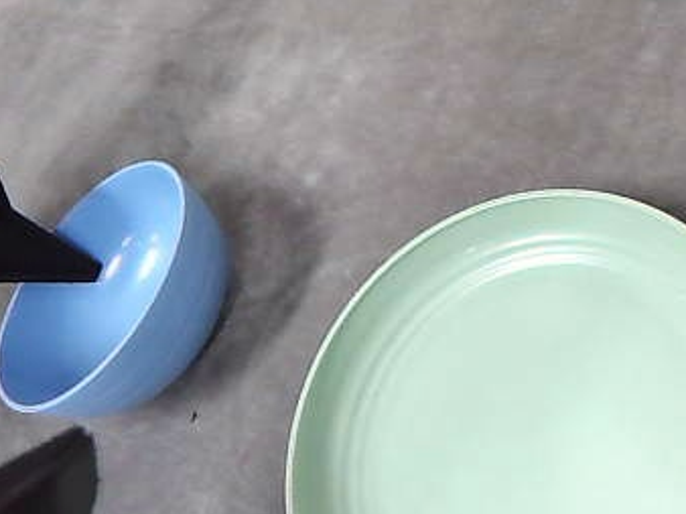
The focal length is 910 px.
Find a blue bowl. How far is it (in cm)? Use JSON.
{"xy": [82, 348], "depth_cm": 48.5}
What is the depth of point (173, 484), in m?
0.44
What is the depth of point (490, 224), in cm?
39.1
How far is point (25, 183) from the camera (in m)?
0.63
